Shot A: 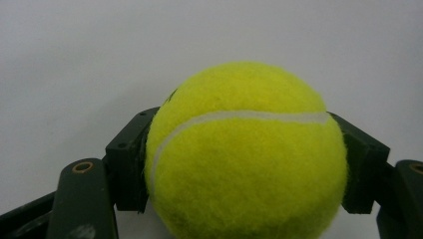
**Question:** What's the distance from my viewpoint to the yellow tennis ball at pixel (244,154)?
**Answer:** 4.8 cm, roughly.

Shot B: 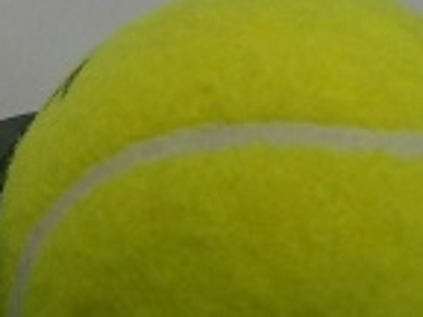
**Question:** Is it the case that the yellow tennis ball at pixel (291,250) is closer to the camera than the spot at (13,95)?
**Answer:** Yes.

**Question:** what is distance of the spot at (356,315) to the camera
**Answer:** The depth is 4.8 cm.

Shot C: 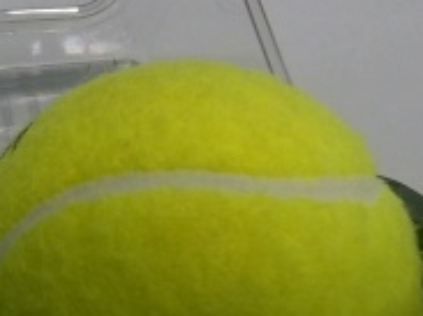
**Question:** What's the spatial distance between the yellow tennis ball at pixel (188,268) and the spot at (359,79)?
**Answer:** 21.9 cm

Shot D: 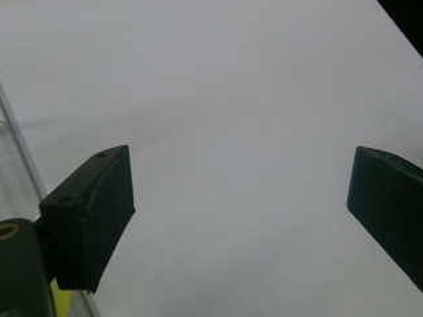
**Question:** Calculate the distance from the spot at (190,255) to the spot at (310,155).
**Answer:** Somewhere around 16.0 cm.

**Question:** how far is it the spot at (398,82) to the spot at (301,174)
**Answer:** Best guess: 25.0 cm.

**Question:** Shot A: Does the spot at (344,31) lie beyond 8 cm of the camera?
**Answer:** Yes.

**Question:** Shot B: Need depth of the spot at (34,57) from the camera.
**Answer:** That's 15.3 cm.

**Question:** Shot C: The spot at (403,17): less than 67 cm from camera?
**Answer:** Yes.

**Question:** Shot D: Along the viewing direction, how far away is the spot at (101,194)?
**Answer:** Looks like 7.6 cm.

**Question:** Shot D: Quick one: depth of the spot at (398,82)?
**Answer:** 40.4 cm or so.

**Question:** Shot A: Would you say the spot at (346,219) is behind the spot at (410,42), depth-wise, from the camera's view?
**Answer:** No.

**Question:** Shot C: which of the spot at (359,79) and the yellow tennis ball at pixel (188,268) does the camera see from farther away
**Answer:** Farther: the spot at (359,79)

